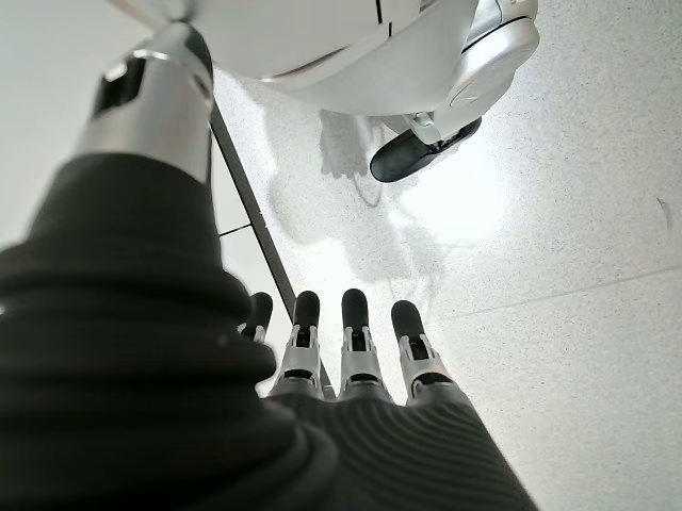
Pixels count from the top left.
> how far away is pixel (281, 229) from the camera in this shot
About 637 mm
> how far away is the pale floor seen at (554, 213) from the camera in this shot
About 526 mm
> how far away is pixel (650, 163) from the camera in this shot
About 485 mm
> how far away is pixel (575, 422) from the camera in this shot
About 585 mm
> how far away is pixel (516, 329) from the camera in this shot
About 577 mm
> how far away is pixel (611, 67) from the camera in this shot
About 474 mm
